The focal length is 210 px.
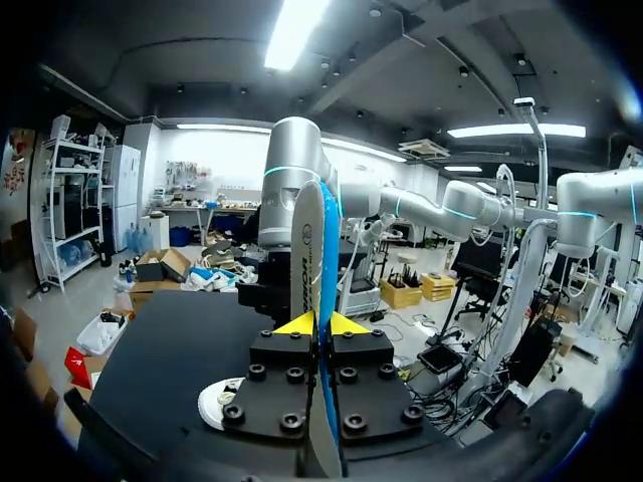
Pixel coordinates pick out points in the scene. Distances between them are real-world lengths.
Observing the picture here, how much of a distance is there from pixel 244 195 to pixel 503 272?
15.488ft

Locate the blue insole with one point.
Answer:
[307, 241]

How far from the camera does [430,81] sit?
2.546 meters

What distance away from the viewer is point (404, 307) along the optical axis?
7.524 feet

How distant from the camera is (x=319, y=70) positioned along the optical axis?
9.252 ft

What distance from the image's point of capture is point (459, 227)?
549mm

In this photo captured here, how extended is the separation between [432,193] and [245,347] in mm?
6888

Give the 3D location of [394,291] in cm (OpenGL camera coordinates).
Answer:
(79.3, -62.6, -223.6)

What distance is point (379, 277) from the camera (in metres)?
2.717

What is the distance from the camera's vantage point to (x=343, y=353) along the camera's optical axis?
0.073 meters

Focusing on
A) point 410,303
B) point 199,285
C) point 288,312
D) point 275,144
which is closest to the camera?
point 288,312

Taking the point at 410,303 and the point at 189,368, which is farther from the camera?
the point at 410,303

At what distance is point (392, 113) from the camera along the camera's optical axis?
4.208 metres

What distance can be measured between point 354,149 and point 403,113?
66.52 inches

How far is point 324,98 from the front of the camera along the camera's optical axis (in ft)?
10.960

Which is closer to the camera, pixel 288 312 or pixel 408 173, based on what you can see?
pixel 288 312

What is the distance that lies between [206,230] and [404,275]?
3.665 metres

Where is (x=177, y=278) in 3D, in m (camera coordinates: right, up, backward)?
(-0.964, -0.282, -1.142)
